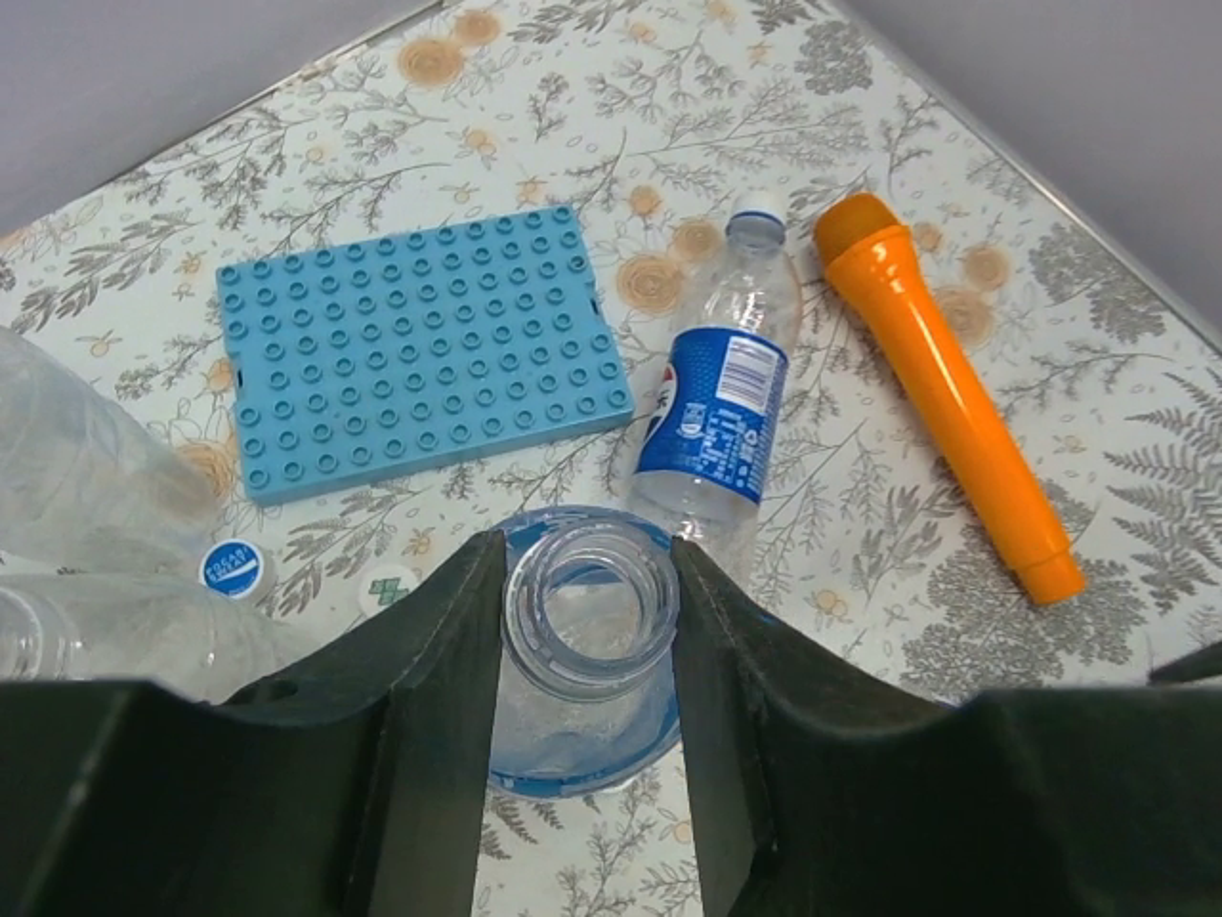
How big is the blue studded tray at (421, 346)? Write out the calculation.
Physical size: about 18.8 cm
Edge pixels: (236, 388), (601, 307)
Size in the image = sqrt((601 - 236)^2 + (388 - 307)^2) = 374 px
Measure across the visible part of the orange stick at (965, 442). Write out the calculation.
Physical size: about 23.3 cm
Edge pixels: (838, 200), (1050, 605)
Size in the image = sqrt((1050 - 838)^2 + (605 - 200)^2) = 457 px
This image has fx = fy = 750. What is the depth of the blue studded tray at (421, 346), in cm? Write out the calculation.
Depth = focal length * physical size / size in the image = 750 * 18.8 / 374 = 37.7 cm
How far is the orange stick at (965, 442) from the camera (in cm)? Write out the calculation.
Depth = focal length * physical size / size in the image = 750 * 23.3 / 457 = 38.2 cm
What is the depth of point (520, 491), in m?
0.378
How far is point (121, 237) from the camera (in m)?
0.405
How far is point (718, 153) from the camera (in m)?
0.457
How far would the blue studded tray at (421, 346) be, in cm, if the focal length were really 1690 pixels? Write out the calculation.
Depth = focal length * physical size / size in the image = 1690 * 18.8 / 374 = 85.0 cm
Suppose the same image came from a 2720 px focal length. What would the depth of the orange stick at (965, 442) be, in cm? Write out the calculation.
Depth = focal length * physical size / size in the image = 2720 * 23.3 / 457 = 138.7 cm
